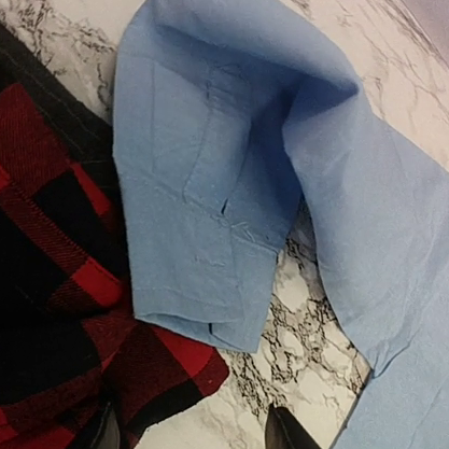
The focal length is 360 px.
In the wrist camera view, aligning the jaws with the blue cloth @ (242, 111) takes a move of 3.0 centimeters right and 7.0 centimeters up.
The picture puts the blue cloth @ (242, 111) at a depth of 20.1 centimeters.
